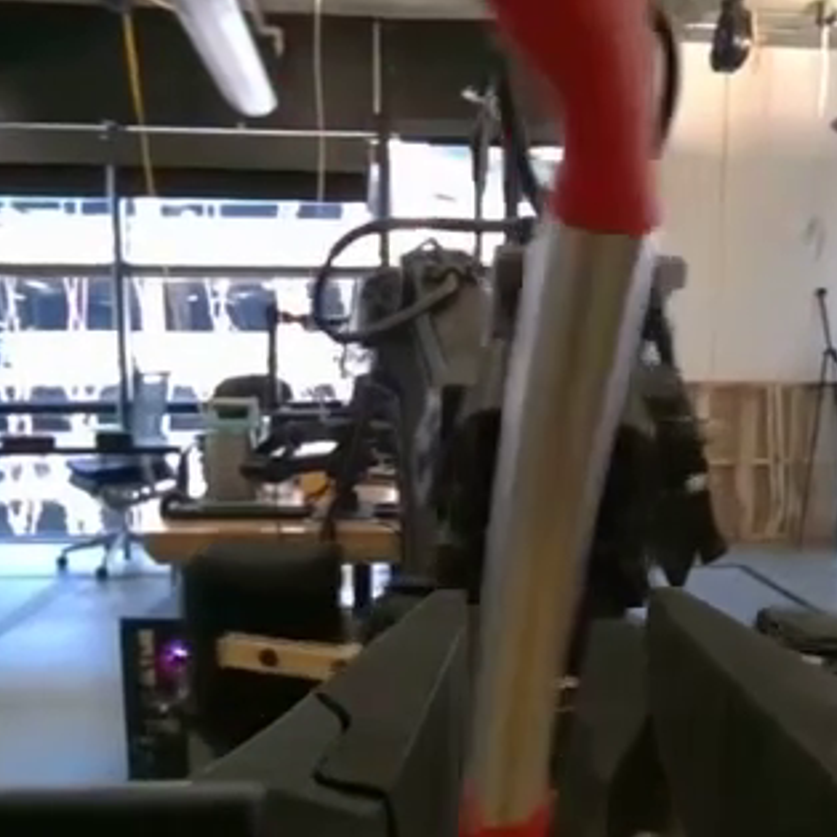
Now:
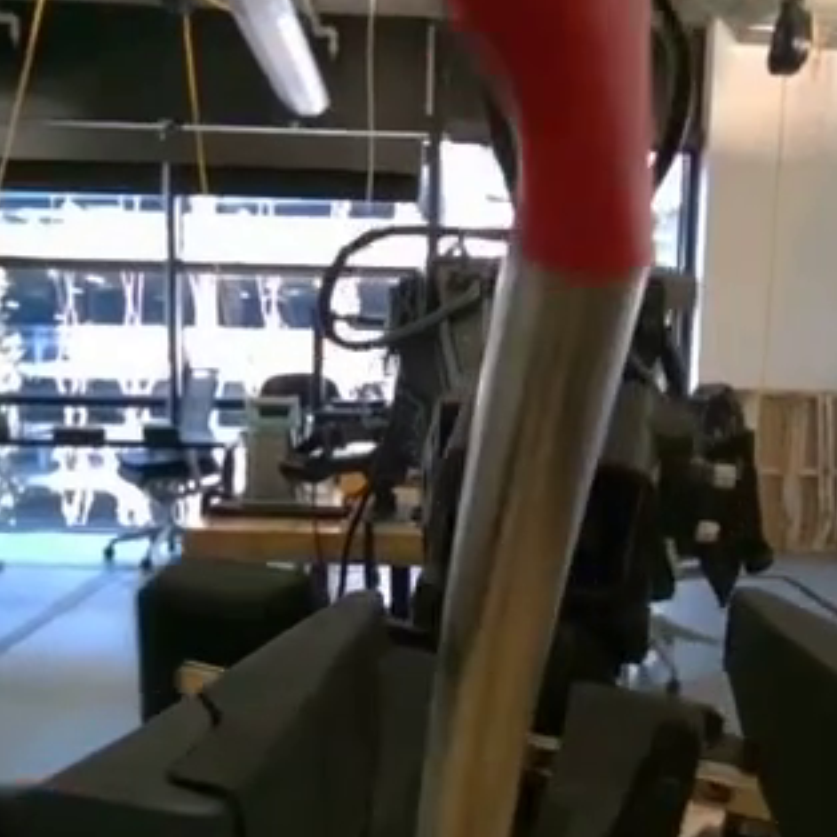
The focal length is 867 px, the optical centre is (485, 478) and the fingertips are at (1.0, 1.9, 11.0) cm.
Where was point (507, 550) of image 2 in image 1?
[546, 495]
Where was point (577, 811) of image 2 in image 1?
[599, 732]
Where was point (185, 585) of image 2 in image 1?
[221, 558]
